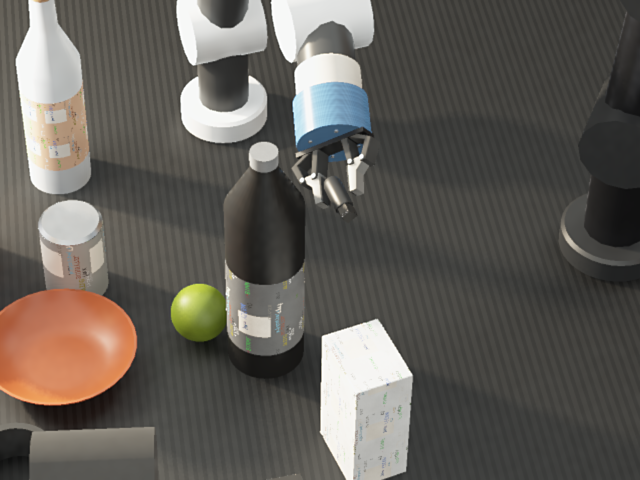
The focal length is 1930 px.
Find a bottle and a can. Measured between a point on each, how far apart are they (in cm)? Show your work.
Bottle: at (265, 268), depth ~ 207.6 cm
Can: at (73, 247), depth ~ 220.5 cm
Gap across the image ~ 22.4 cm
Depth gap = 220.5 - 207.6 = 12.9 cm
Straight-line distance = sqrt(gap across the image**2 + depth gap**2) = sqrt(22.4**2 + 12.9**2) = 25.8 cm
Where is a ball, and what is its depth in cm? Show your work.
Location: (199, 312)
Edges: (199, 284), (199, 341)
Apparent size = 341 - 284 = 57 px
Physical size ~ 6.5 cm
Distance from the camera = focal length * physical size / apparent size = 1930 * 6.5 / 57 = 220.1 cm
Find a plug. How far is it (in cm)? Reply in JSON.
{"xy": [340, 198], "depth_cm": 205.2}
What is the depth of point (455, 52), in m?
2.622
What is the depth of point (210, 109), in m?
2.477
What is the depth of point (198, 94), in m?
2.500
